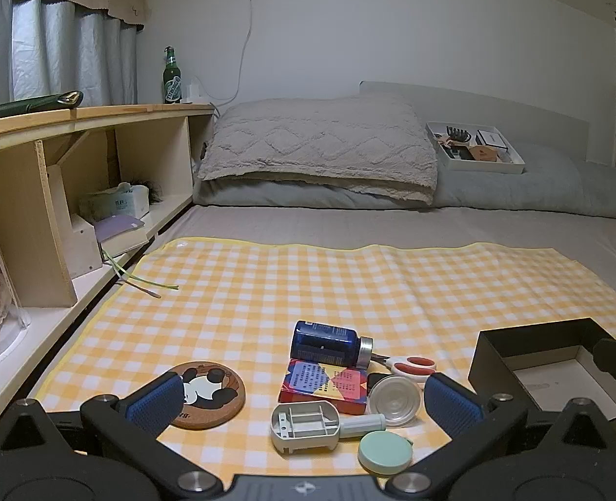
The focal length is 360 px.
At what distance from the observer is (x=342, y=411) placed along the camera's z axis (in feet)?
1.14

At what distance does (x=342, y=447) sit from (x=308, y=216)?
0.78m

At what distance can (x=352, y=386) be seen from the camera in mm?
368

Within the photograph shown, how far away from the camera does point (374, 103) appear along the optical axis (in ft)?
3.77

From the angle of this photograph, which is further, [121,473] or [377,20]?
[377,20]

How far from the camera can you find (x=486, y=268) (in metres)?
0.70

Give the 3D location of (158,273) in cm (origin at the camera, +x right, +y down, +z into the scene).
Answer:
(-27.2, 3.7, 62.5)

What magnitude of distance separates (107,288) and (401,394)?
52.2cm

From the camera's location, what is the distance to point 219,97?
1323 millimetres

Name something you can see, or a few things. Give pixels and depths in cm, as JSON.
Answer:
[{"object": "mint round case", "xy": [385, 453], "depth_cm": 28.1}, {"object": "checked cloth", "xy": [353, 286], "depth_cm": 64.6}]

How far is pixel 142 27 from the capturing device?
3.890 ft

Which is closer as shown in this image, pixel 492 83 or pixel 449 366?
pixel 449 366

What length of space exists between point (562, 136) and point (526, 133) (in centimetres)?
23.5

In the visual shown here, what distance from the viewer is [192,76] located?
1285 millimetres

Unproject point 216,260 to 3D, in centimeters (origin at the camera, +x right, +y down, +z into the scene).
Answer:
(-17.9, 1.8, 69.5)

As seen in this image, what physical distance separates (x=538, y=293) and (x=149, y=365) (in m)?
0.67

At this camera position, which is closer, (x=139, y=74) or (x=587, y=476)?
(x=587, y=476)

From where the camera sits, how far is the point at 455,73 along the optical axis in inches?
50.86
